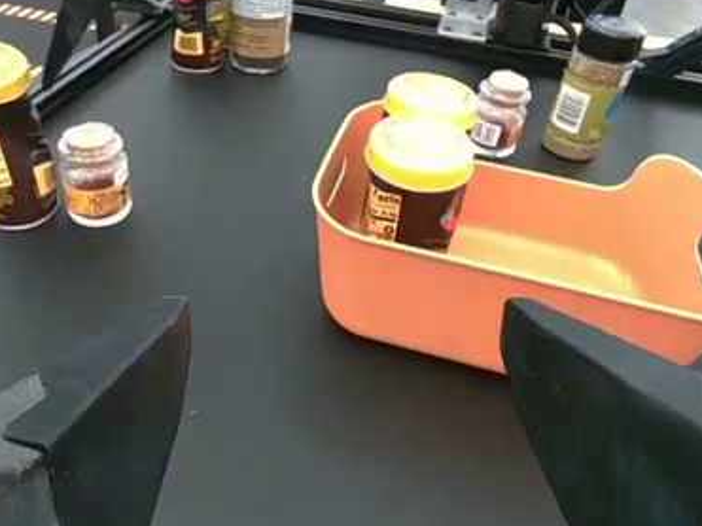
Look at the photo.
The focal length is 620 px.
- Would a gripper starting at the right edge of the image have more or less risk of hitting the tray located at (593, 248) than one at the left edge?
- More.
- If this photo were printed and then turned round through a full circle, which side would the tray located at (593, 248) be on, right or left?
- Right.
